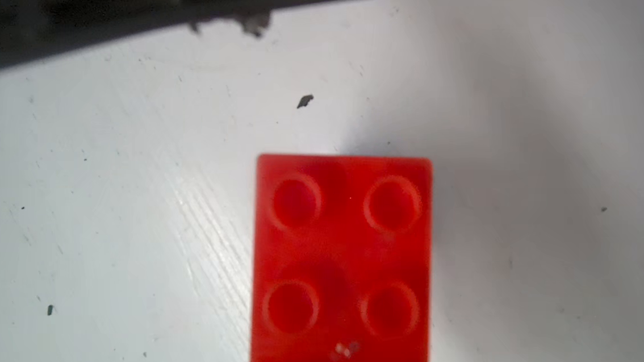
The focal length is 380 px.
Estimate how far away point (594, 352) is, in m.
0.153
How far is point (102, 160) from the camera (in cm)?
18.6
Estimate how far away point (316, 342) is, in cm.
6.6
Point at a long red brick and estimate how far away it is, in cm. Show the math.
Pixel: (340, 284)
Opposite edges: (251, 330), (428, 332)
Size in the image = √((428 − 251)² + (332 − 330)²) = 177 px
Real size ≈ 3.1 cm
Distance from the camera = focal length × real size ÷ size in the image = 380 × 3.1 ÷ 177 = 6.7 cm
